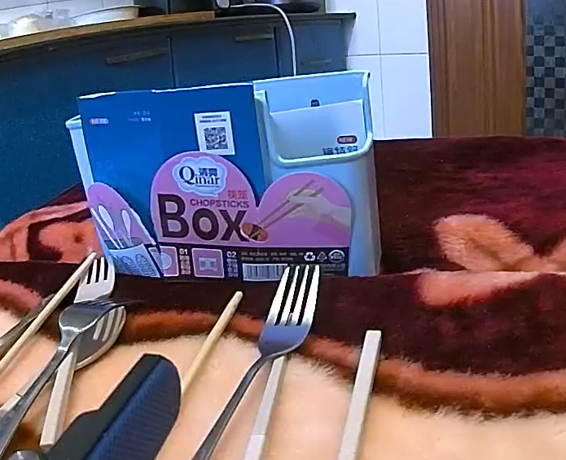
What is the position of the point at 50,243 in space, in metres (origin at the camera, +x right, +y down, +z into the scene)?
(-0.212, 0.013, 0.417)

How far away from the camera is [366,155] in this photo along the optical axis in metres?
0.268

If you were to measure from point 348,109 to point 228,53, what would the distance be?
3.078 feet

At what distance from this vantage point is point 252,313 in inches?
10.10

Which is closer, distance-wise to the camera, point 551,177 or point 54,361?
point 54,361

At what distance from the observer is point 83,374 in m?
0.225

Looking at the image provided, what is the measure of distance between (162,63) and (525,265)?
899 mm

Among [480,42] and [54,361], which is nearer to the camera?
[54,361]

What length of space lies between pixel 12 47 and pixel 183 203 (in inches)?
24.93

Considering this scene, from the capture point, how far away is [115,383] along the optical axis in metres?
0.217

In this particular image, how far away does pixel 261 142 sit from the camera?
0.259 m

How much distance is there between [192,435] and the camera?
18.0 centimetres

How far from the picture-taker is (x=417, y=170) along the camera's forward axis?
45.5cm

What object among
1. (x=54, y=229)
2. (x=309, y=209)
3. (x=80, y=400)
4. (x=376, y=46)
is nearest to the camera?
(x=80, y=400)

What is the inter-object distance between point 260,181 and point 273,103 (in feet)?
0.235

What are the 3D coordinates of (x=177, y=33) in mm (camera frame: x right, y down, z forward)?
(-241, -416, 1010)

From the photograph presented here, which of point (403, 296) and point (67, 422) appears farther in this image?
point (403, 296)

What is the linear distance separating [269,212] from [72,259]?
222 mm

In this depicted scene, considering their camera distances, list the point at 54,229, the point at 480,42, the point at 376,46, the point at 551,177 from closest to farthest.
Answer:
the point at 551,177, the point at 54,229, the point at 480,42, the point at 376,46

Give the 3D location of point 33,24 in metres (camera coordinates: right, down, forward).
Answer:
(-0.614, -0.466, 1.010)

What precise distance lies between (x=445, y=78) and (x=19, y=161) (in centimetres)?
121.9

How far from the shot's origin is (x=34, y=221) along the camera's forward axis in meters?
0.453

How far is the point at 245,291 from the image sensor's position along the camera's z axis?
279 millimetres
